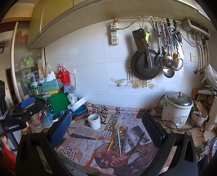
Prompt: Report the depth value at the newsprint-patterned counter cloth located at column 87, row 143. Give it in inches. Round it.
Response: 18

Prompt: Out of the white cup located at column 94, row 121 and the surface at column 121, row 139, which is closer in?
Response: surface at column 121, row 139

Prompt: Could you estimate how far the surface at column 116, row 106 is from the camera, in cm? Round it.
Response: 78

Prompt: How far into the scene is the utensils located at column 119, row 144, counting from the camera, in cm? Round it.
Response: 42

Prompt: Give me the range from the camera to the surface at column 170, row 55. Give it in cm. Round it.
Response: 41

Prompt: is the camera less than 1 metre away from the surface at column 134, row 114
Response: Yes.

